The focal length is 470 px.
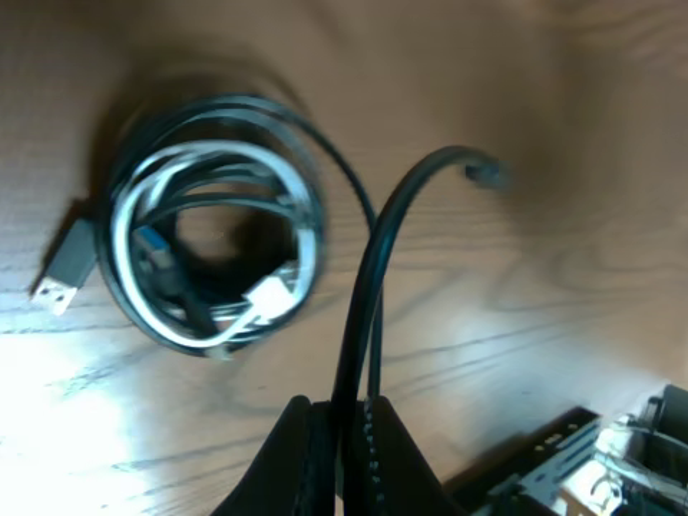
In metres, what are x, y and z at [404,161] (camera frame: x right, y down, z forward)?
(0.037, -0.060, 0.288)

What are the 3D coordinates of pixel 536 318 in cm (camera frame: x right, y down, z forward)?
(18.0, 5.7, 43.6)

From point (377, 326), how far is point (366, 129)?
0.123 metres

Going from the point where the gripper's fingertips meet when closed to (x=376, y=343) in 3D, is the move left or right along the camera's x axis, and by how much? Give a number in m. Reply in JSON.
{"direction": "right", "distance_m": 0.022}

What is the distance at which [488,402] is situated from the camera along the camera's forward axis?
1.362 feet

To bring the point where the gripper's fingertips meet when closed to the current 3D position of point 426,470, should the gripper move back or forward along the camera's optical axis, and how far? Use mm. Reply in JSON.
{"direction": "back", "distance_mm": 31}

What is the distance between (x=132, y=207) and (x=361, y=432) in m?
0.143

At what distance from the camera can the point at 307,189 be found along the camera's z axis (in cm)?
20.9

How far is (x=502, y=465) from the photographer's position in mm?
448

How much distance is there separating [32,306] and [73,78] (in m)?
0.090

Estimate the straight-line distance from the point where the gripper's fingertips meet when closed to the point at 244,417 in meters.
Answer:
0.178

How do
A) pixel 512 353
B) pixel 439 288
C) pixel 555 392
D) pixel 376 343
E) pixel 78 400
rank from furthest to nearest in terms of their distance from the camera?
pixel 555 392 > pixel 512 353 > pixel 439 288 > pixel 376 343 > pixel 78 400

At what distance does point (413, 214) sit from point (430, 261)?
0.040m

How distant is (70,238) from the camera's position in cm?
18.3

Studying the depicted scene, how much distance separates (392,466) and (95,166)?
17.2 centimetres

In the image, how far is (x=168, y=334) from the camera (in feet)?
0.632

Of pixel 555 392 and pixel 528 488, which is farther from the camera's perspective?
pixel 555 392

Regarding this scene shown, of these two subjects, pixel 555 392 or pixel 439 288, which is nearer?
pixel 439 288

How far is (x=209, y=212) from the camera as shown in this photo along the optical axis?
218 mm

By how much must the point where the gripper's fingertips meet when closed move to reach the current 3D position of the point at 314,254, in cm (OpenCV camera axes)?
(-1.2, -3.6, 12.1)

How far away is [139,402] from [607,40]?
0.457m

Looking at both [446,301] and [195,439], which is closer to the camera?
[195,439]

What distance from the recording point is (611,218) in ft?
1.603

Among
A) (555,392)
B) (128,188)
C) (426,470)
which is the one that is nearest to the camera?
(426,470)

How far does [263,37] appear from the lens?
0.707ft

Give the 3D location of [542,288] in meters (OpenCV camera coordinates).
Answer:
(0.184, 0.029, 0.431)

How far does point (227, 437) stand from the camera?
0.825 feet
